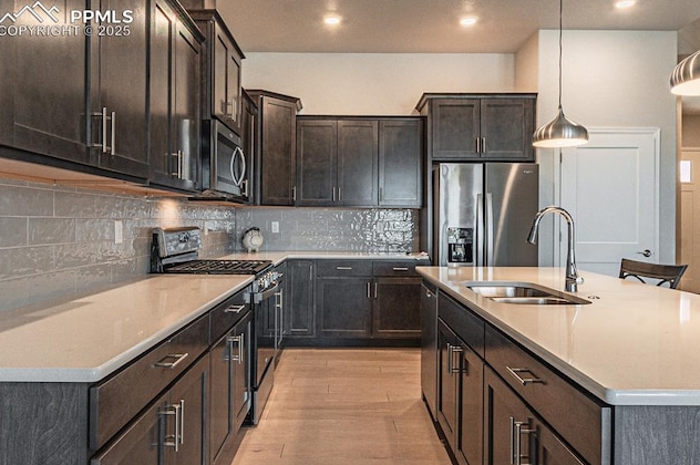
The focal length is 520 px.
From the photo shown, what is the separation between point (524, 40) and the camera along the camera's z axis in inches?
198

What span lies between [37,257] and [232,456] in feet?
4.66

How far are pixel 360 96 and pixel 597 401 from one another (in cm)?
479

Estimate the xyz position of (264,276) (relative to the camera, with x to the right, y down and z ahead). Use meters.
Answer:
(-0.55, 0.28, 3.31)

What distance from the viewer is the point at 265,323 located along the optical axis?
3382 mm

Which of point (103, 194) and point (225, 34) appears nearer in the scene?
point (103, 194)

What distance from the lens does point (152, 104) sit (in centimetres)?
228

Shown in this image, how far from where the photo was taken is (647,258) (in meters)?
4.79

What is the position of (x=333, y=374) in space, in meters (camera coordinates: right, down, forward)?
(-0.13, 1.13, 4.08)

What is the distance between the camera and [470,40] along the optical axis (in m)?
5.01

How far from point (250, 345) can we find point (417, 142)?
2949 mm

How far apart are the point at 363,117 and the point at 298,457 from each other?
11.2 ft

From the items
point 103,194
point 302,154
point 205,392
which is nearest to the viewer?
point 205,392

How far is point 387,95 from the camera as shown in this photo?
5.48 metres

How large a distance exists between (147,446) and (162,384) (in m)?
0.17

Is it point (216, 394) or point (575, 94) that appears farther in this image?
point (575, 94)

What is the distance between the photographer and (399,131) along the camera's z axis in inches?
203

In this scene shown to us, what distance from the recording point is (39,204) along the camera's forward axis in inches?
75.5

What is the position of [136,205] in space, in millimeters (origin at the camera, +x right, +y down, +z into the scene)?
(-1177, -150, 2842)

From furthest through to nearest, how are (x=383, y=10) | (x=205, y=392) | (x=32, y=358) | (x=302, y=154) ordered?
(x=302, y=154) → (x=383, y=10) → (x=205, y=392) → (x=32, y=358)

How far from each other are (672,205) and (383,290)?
2.80 m

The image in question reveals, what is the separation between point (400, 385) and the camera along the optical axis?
3.81m

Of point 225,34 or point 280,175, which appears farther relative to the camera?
point 280,175
